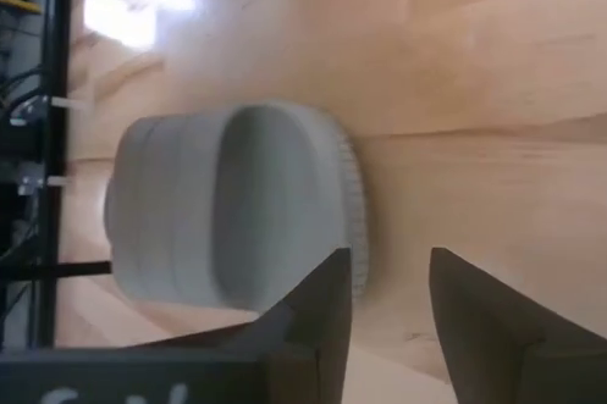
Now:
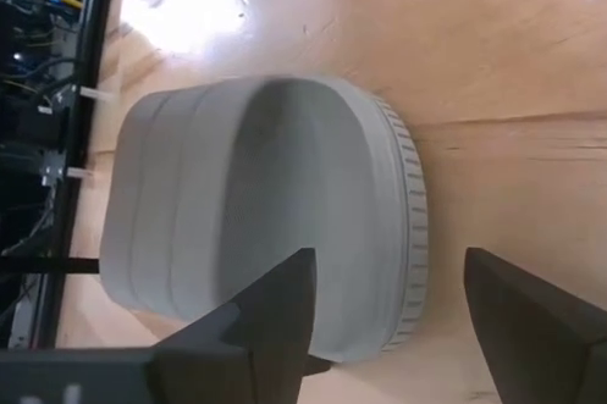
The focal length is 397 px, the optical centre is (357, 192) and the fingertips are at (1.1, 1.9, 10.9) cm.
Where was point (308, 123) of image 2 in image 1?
[273, 144]
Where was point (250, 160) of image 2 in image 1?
[229, 176]
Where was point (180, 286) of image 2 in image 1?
[184, 280]
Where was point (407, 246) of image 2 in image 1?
[351, 235]
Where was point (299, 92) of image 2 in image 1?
[265, 118]
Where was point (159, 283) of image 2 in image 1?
[166, 279]
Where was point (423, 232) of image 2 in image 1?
[361, 223]
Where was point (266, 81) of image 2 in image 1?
[238, 110]
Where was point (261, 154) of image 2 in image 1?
[237, 170]
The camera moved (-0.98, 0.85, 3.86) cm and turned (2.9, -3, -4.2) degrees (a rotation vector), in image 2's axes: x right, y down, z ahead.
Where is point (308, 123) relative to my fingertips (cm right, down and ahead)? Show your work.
In image 1: (273, 144)
Lens distortion: small
Corrected for the turn = (273, 144) rotated by (-2.9, 3, 4.2) degrees = (298, 159)
Shift in y = 159 - 123 = 36 px
Pixels from centre = 159 - 192 = -33 px
Depth = (focal length * move down - pixels from centre * move ahead) / shift = (397 * 0.85 - (-33) * 3.86) / 36 = (337.45 - (-127.38)) / 36 = 464.83 / 36 = 12.9 cm
Right of the camera = (x - centre x) * depth / focal length = (308 - 357) * 12.9 / 397 = -1.6 cm
Down from the camera = (y - centre y) * depth / focal length = (123 - 192) * 12.9 / 397 = -2.2 cm
From the fingertips = (right, down, depth) - fingertips = (-1.6, -2.2, 12.9) - (1.1, 1.9, 10.9) = (-2.7, -4.1, 2.0) cm
If I closed now, would that point be between the fingertips? no
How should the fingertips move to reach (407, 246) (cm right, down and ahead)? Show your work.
In image 1: (351, 235)
Lens distortion: small
Corrected for the turn = (351, 235) rotated by (-2.9, 3, 4.2) degrees = (368, 256)
Shift in x = 368 - 407 = -39 px
Pixels from centre = 368 - 357 = 11 px
Depth = (focal length * move right - pixels from centre * move ahead) / shift = (397 * (-0.98) - 11 * 3.86) / (-39) = (-389.06 - 42.46) / (-39) = -431.52 / (-39) = 11.1 cm
Right of the camera = (x - centre x) * depth / focal length = (407 - 357) * 11.1 / 397 = 1.4 cm
Down from the camera = (y - centre y) * depth / focal length = (246 - 192) * 11.1 / 397 = 1.5 cm
From the fingertips = (right, down, depth) - fingertips = (1.4, 1.5, 11.1) - (1.1, 1.9, 10.9) = (0.3, -0.4, 0.2) cm
If I closed now, would that point be between the fingertips? yes
